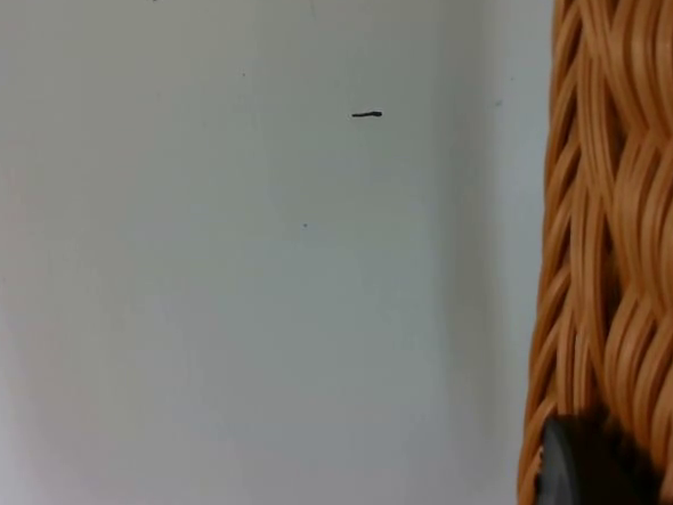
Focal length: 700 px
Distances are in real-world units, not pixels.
| line length pixel column 159, row 99 to pixel column 508, row 410 | 8.9 inches. |
| pixel column 416, row 271 vs pixel column 159, row 99 closest | Pixel column 159, row 99. |
| pixel column 232, row 375 z distance from camera | 12.1 inches. |
